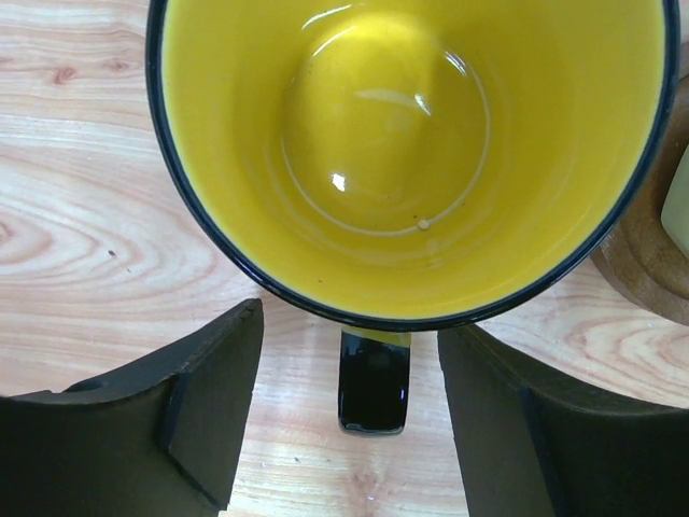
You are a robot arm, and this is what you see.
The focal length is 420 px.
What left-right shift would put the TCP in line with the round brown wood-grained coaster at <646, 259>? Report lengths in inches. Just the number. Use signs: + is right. +4.3
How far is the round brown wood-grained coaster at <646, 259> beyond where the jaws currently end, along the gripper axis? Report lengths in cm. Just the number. 2.1
